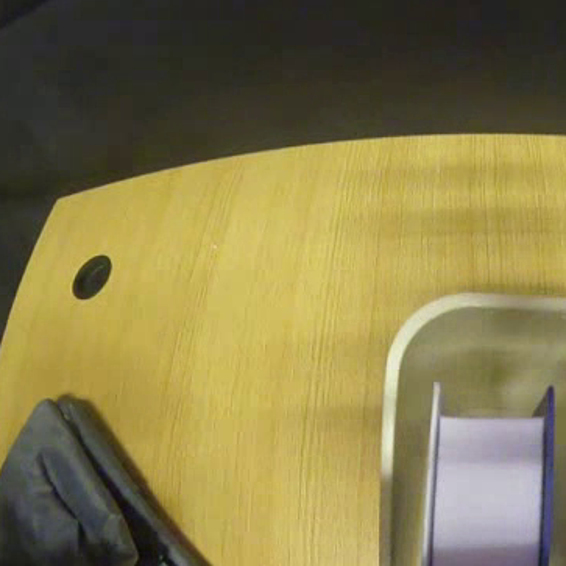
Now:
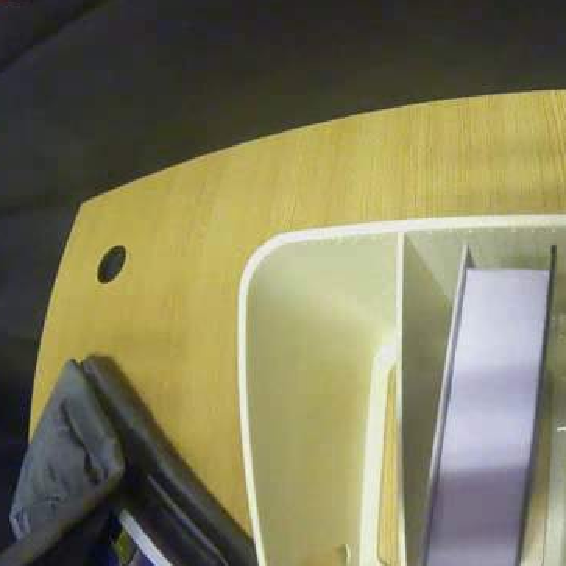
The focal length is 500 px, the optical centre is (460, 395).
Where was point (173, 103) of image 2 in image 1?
[211, 94]
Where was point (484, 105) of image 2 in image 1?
[548, 148]
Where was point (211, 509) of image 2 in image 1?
out of view
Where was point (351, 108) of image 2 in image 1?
[405, 132]
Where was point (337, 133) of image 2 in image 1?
[384, 157]
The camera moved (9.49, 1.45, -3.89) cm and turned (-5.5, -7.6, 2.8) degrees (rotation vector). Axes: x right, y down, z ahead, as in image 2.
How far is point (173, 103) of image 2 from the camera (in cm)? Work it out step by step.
Same point in image 1: (211, 94)
Lens distortion: too large to triangulate
Depth ≈ 34.3 cm
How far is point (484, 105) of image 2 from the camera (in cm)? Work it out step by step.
Same point in image 1: (548, 148)
Lens distortion: too large to triangulate
Depth ≈ 39.7 cm
